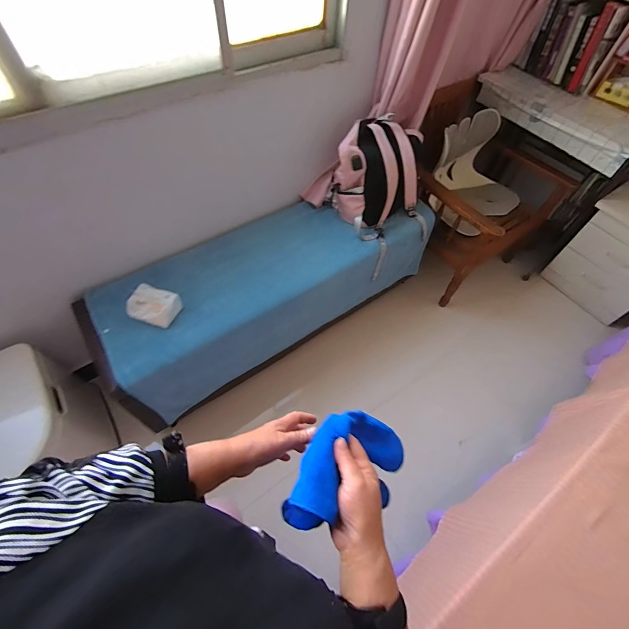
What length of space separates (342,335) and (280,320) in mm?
546

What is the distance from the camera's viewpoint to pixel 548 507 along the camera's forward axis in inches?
31.12

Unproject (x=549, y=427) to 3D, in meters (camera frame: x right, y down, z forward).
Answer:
(0.844, 0.405, 1.227)

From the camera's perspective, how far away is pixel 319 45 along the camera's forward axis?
44.90 inches

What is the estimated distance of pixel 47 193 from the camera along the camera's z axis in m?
0.93

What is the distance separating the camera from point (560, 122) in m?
1.50

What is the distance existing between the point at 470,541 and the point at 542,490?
0.727 ft

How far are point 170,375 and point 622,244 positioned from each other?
2.11 metres

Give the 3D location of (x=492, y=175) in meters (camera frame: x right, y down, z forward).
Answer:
(1.034, -0.807, 1.989)

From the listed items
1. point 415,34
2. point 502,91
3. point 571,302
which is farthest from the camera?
point 571,302

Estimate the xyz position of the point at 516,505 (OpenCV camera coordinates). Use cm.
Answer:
(51.6, 48.9, 87.5)

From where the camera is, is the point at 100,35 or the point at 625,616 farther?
the point at 100,35

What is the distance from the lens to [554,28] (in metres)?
1.54

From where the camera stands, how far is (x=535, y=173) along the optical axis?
177.6 cm

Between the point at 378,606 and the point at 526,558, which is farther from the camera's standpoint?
the point at 526,558

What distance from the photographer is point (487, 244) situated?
1572mm

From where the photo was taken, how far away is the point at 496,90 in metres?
1.62

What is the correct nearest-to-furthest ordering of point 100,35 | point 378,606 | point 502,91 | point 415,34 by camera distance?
1. point 378,606
2. point 100,35
3. point 415,34
4. point 502,91

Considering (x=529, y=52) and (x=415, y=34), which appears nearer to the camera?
(x=415, y=34)

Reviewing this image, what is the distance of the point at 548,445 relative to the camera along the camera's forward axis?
1112mm

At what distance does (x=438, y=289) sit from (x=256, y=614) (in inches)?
71.31

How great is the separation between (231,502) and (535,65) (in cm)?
224.5

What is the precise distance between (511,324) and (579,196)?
0.81m
